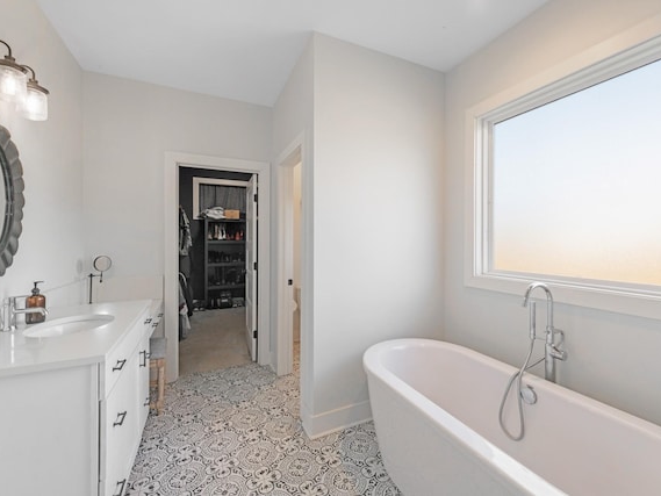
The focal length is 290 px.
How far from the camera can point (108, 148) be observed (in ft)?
8.31

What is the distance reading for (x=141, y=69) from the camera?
2451 mm

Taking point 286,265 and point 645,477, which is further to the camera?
point 286,265

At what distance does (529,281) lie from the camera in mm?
1773

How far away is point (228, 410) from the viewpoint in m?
2.22

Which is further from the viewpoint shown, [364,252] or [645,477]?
[364,252]

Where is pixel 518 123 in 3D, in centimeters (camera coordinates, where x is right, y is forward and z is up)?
(129, 195, 84)

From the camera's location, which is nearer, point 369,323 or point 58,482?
point 58,482

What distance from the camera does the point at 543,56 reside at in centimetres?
168

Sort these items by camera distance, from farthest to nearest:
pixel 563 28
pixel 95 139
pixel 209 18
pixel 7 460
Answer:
pixel 95 139 → pixel 209 18 → pixel 563 28 → pixel 7 460

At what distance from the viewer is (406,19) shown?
181 centimetres

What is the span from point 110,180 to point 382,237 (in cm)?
232

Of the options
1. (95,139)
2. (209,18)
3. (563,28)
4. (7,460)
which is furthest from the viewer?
(95,139)

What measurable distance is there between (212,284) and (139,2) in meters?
4.43

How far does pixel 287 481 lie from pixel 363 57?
8.77 ft

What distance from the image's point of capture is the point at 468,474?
39.1 inches

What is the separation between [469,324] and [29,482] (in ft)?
7.76

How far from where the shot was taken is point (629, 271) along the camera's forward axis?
142 cm

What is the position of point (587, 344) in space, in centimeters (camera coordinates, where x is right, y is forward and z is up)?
(134, 148, -50)

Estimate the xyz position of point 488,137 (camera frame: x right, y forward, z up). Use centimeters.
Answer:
(116, 211, 81)

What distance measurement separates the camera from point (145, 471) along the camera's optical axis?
164cm

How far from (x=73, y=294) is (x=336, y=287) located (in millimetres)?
1971

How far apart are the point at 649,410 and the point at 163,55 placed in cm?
362
